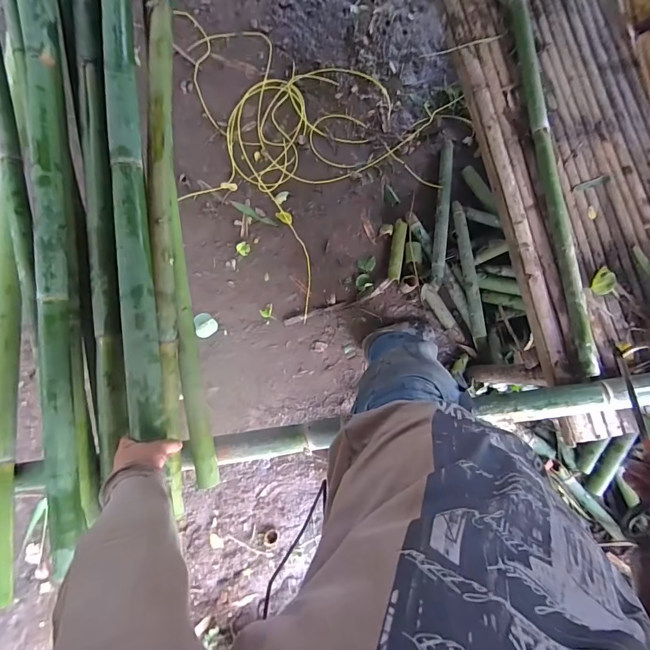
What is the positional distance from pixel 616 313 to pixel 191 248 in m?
1.302

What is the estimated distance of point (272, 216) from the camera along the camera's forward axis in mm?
1383

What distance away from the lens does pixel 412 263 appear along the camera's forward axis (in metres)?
1.331

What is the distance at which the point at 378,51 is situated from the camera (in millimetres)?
1403

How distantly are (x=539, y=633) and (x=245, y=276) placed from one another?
1.275 metres

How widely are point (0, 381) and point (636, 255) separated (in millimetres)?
1466

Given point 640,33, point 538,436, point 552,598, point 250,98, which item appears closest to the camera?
point 552,598

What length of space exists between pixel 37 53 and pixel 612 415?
1439 millimetres

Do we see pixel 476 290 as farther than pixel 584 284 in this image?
Yes

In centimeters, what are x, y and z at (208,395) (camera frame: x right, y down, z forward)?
(-40.3, 24.0, 130.8)

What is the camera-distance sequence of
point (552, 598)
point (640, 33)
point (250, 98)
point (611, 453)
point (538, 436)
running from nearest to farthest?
point (552, 598)
point (640, 33)
point (611, 453)
point (538, 436)
point (250, 98)

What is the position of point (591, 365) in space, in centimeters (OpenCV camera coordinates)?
(57.2, 8.6, 77.1)

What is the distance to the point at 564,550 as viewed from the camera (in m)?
0.298

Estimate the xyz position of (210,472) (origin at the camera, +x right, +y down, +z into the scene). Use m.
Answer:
(-0.228, 0.292, 0.757)

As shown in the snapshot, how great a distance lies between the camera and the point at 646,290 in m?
0.812

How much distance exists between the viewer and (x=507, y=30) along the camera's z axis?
85.6 centimetres

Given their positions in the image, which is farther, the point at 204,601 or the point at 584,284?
the point at 204,601

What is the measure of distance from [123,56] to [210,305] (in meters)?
0.763

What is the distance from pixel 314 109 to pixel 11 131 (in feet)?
3.171

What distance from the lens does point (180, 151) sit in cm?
137.1

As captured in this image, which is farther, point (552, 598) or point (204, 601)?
point (204, 601)

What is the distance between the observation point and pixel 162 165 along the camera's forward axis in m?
0.780

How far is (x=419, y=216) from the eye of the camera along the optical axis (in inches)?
53.81
